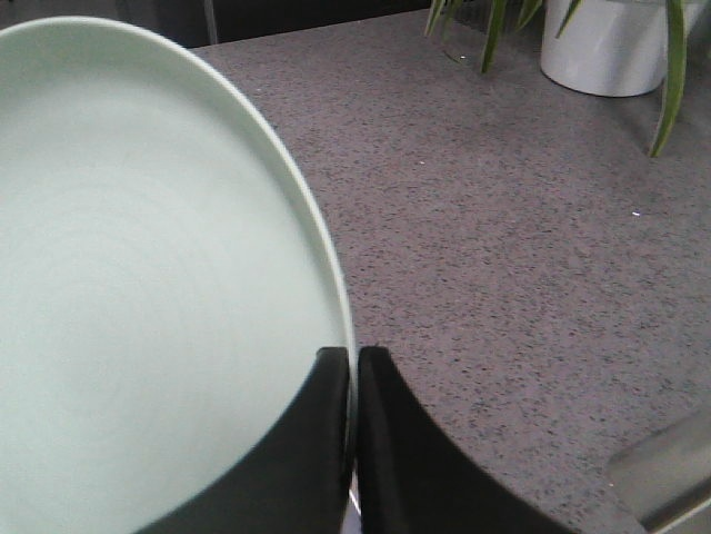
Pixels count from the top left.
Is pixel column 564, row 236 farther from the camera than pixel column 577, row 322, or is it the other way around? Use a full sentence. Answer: Ranking pixel column 564, row 236 and pixel column 577, row 322 by depth, the farther comes out as pixel column 564, row 236.
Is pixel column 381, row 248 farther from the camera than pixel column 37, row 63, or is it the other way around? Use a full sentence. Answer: Ranking pixel column 381, row 248 and pixel column 37, row 63 by depth, the farther comes out as pixel column 381, row 248.
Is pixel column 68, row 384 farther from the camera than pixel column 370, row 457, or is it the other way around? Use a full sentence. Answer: Ranking pixel column 68, row 384 and pixel column 370, row 457 by depth, the farther comes out as pixel column 68, row 384.
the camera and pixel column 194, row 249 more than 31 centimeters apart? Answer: No.
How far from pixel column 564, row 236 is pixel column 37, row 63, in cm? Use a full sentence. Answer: As the crow flies, pixel column 37, row 63 to pixel column 564, row 236 is 39.5 centimeters.
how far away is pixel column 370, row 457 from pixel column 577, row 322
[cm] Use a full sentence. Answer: Pixel column 577, row 322 and pixel column 370, row 457 sit about 33.2 centimeters from each other.
